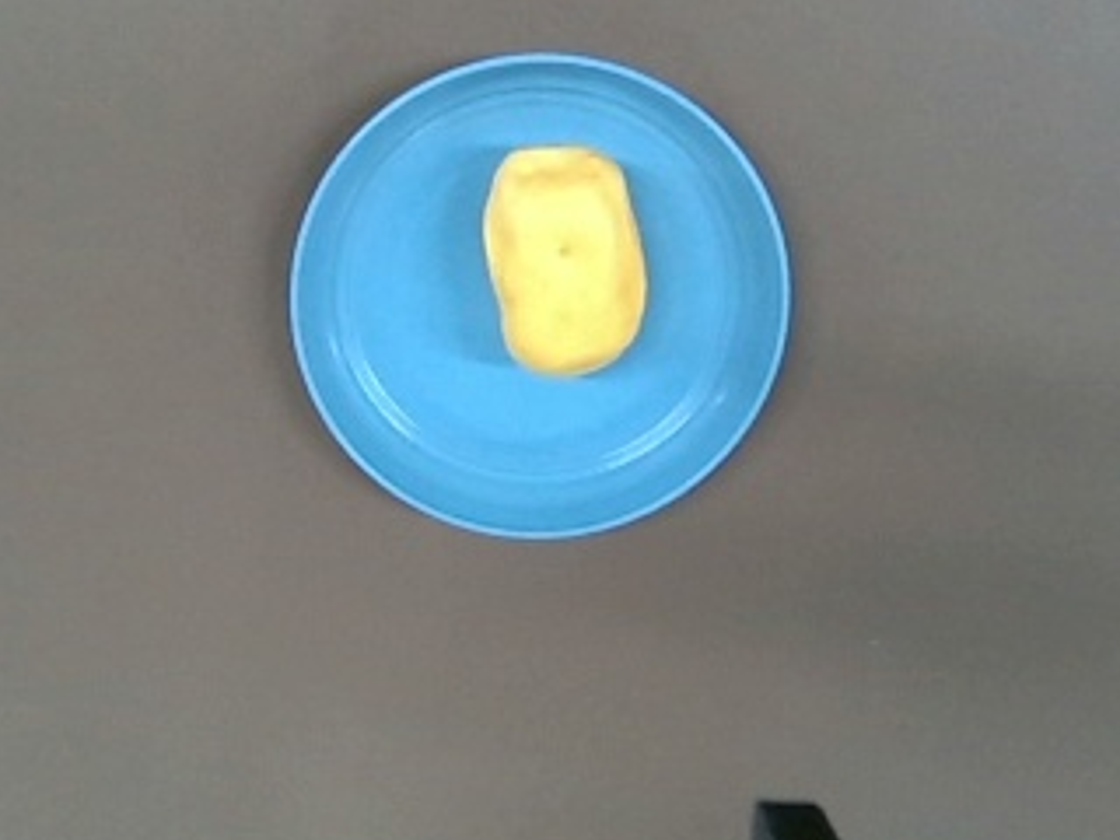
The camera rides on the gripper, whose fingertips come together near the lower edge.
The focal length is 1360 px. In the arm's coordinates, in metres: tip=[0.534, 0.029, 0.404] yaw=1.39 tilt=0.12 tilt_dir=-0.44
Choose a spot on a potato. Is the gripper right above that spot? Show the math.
Potato: at (568, 278)
Where the gripper would land: (452, 253)
Gap right in the picture ≈ 0.044 m
Gap up in the picture ≈ 0.000 m
Picture right, in the arm's axes = (cos(yaw), sin(yaw)) = (cos(1.39), sin(1.39)) = (0.180, 0.984)
Picture up, in the arm's axes = (-sin(yaw), cos(yaw)) = (-0.984, 0.180)
Move = gap right × picture right + gap up × picture up = 0.044 × (0.180, 0.984) + 0.000 × (-0.984, 0.180) = (0.008, 0.043) m
Target = tip + move = (0.534, 0.029) + (0.008, 0.043) = (0.542, 0.072) m
Distance to move = √(0.008² + 0.043²) = 0.044 m
Lined up (within 0.02 m)? 0.044 ≥ 0.02, so no
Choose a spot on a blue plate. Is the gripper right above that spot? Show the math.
Blue plate: at (505, 453)
Where the gripper would land: (452, 253)
Gap right in the picture ≈ 0.022 m
Gap up in the picture ≈ -0.085 m
Picture right, in the arm's axes = (cos(yaw), sin(yaw)) = (cos(1.39), sin(1.39)) = (0.180, 0.984)
Picture up, in the arm's axes = (-sin(yaw), cos(yaw)) = (-0.984, 0.180)
Move = gap right × picture right + gap up × picture up = 0.022 × (0.180, 0.984) + (-0.085) × (-0.984, 0.180) = (0.088, 0.006) m
Target = tip + move = (0.534, 0.029) + (0.088, 0.006) = (0.622, 0.035) m
Distance to move = √(0.088² + 0.006²) = 0.088 m
Lined up (within 0.02 m)? 0.088 ≥ 0.02, so no
